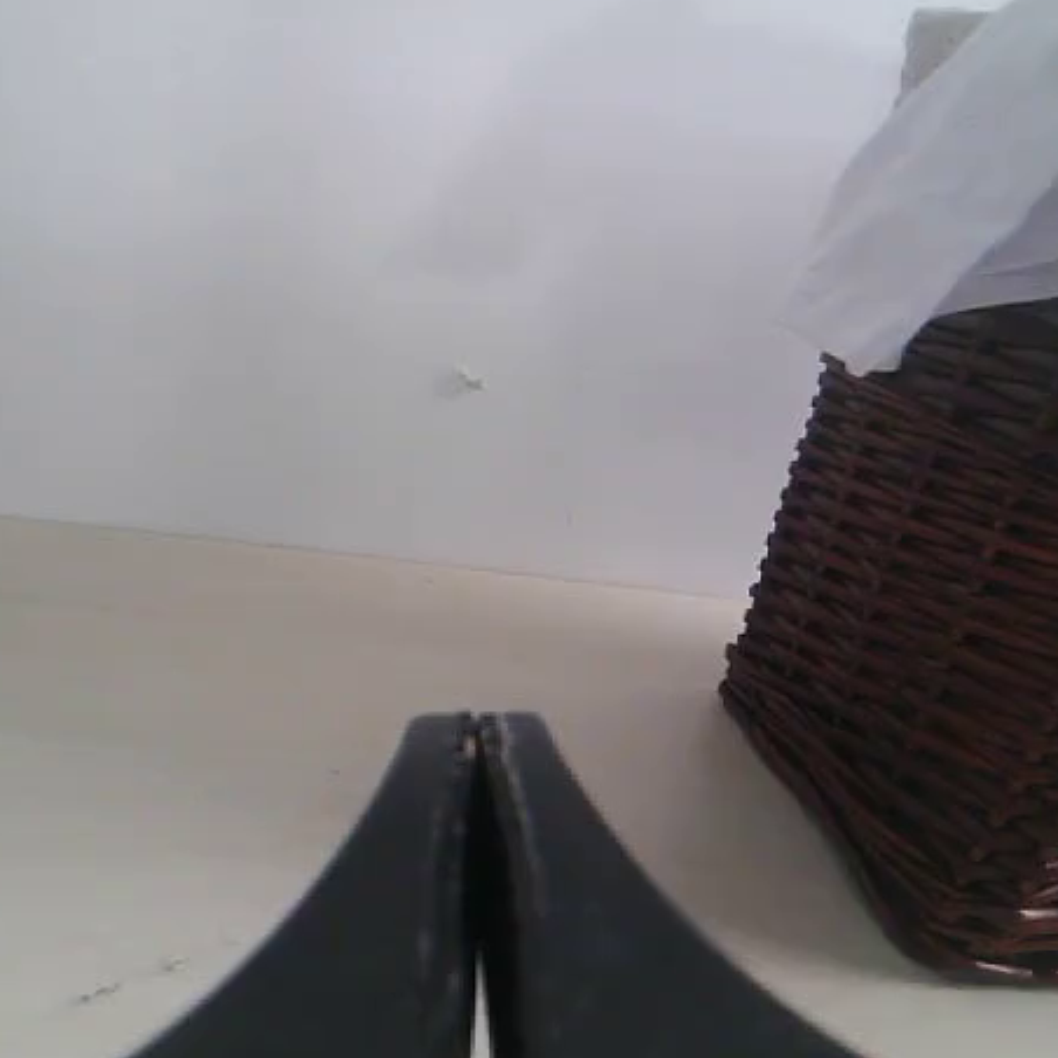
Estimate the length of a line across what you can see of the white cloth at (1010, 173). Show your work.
True span ≈ 9.3 cm
Edge pixels: (962, 47), (1057, 296)
Apparent span = √((1057 - 962)² + (296 - 47)²) = 267 px
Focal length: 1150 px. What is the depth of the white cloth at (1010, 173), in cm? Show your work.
Depth = focal length × true span / apparent span = 1150 × 9.3 / 267 = 40.1 cm
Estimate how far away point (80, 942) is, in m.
0.391
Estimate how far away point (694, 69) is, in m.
0.640
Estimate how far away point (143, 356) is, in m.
0.649
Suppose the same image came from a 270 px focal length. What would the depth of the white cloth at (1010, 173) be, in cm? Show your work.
Depth = focal length × true span / apparent span = 270 × 9.3 / 267 = 9.4 cm
